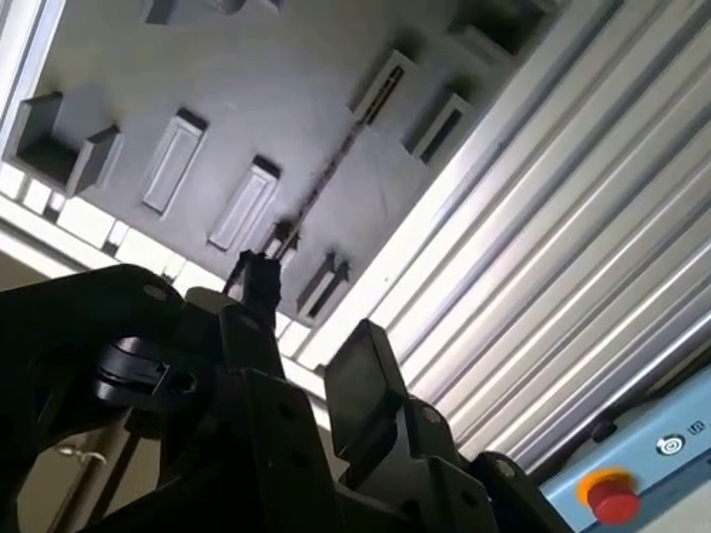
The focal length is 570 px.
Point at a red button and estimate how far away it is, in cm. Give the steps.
Pixel: (614, 505)
Endpoints: (604, 481), (625, 522)
Apparent span = √((625 - 604)² + (522 - 481)²) = 46 px
Physical span ≈ 2.9 cm
Distance from the camera = focal length × physical span / apparent span = 570 × 2.9 / 46 = 35.9 cm
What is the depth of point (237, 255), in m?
0.335
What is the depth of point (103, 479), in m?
0.506
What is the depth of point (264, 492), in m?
0.073
